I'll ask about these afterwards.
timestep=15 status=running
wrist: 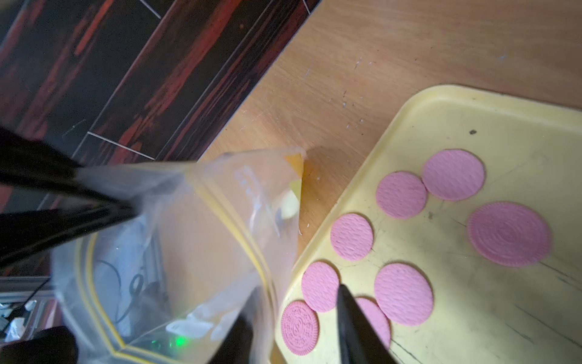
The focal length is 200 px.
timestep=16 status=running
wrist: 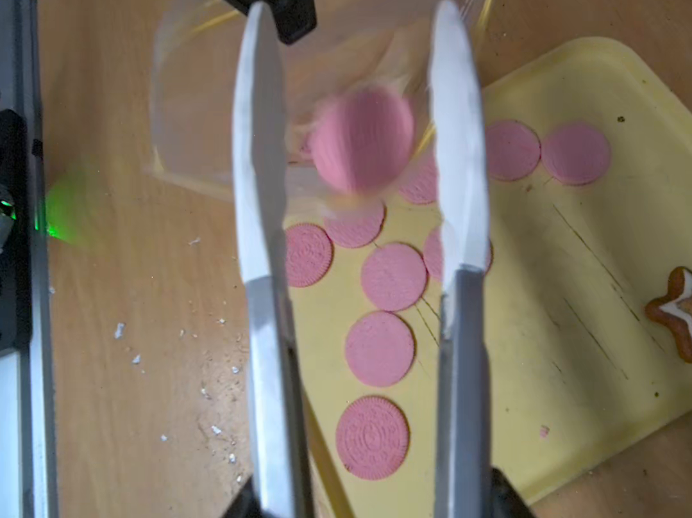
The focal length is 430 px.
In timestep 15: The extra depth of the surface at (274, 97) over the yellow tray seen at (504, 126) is 7 inches.
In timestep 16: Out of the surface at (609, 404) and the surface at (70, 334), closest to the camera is the surface at (609, 404).
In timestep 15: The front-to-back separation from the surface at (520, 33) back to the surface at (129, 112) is 8 inches.
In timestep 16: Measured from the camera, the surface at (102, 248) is 13 inches away.
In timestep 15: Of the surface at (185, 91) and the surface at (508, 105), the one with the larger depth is the surface at (185, 91).
